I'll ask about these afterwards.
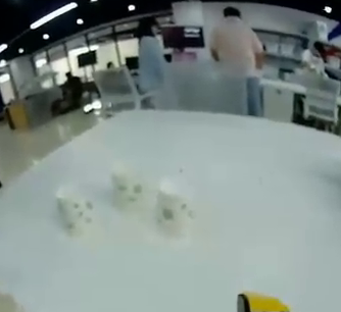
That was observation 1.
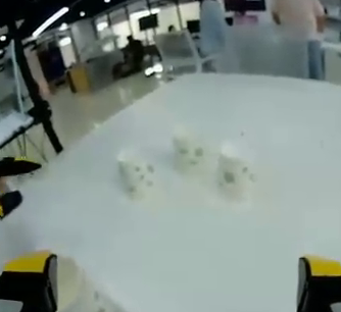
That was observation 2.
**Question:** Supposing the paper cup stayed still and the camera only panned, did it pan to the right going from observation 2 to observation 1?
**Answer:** Yes.

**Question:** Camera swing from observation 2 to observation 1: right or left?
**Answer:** Right.

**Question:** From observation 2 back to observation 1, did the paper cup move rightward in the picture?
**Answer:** No.

